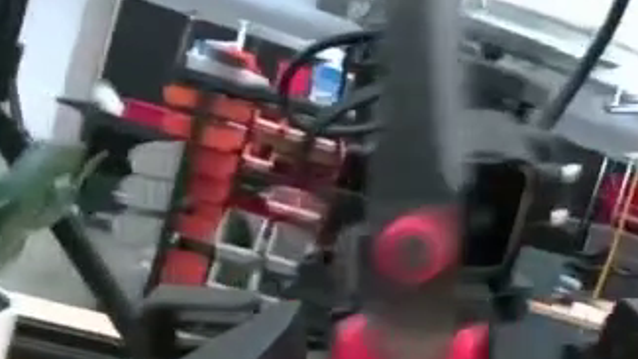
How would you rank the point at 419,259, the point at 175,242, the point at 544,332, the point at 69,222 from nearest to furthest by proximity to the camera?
the point at 419,259 → the point at 544,332 → the point at 69,222 → the point at 175,242

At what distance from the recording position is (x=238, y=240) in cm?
273.3

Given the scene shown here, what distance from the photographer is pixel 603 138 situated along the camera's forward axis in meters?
4.994

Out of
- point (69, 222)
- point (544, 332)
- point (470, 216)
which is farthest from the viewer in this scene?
point (69, 222)

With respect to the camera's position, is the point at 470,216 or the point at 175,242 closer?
the point at 470,216

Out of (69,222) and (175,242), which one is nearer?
(69,222)

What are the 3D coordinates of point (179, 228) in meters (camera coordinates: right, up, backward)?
(-0.573, -0.210, -2.748)

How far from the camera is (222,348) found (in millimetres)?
85

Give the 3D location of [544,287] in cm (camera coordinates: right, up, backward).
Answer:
(87.0, -41.5, -235.0)

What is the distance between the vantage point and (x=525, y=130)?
7.95 inches

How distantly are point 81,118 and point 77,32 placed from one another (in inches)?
42.16

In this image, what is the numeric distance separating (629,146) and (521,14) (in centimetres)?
146.5

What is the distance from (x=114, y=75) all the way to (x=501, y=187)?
13.586ft

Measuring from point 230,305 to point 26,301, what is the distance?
0.653 meters

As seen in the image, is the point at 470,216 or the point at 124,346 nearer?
the point at 470,216

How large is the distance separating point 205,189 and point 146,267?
0.442m

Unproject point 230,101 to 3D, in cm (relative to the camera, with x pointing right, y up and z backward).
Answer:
(-35.0, 31.6, -268.0)

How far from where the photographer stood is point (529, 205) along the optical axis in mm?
195

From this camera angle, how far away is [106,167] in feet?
11.738

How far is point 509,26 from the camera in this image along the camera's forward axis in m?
4.549

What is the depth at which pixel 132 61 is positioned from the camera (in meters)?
4.099

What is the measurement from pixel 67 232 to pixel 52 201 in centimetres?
7.1

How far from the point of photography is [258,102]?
8.667ft
